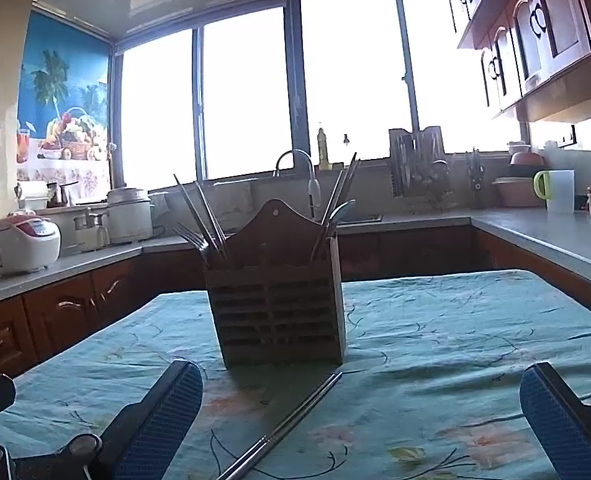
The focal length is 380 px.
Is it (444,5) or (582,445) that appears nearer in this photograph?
(582,445)

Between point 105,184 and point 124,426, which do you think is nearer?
point 124,426

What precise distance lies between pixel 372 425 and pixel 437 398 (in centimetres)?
6.5

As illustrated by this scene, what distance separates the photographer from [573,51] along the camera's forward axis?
0.760 metres

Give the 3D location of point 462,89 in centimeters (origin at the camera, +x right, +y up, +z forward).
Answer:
(92.3, 87.3, 191.3)

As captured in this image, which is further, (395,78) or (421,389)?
(395,78)

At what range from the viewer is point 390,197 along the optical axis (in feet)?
6.001

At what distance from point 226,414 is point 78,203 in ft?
6.868

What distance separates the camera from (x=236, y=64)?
2.231 meters

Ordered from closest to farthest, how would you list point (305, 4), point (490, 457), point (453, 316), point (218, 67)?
point (490, 457), point (453, 316), point (305, 4), point (218, 67)

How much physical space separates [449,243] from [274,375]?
1126 millimetres

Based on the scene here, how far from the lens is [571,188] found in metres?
1.081

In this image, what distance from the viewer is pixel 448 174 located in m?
1.633

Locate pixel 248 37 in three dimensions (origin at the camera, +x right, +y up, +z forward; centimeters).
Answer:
(-34.5, 128.2, 219.4)

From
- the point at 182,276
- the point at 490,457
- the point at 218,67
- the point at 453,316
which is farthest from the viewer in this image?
the point at 218,67

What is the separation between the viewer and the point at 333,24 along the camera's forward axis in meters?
2.058

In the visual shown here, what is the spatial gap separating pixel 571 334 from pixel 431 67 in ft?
6.571

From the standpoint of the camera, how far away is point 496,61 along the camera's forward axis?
1449mm

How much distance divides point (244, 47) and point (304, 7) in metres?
0.454

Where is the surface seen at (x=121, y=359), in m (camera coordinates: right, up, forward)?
(-0.242, -0.157, 0.464)

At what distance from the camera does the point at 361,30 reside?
2023mm

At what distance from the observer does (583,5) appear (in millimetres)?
630

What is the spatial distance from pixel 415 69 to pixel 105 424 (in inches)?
86.65
